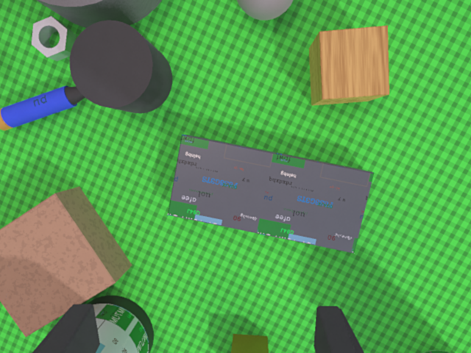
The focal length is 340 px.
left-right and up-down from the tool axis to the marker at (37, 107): 142 millimetres left / 59 millimetres up
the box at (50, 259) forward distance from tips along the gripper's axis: 113 millimetres
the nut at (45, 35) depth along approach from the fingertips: 177 millimetres
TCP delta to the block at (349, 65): 81 millimetres right / 89 millimetres up / 128 millimetres forward
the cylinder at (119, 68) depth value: 214 millimetres
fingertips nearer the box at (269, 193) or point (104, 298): the box at (269, 193)
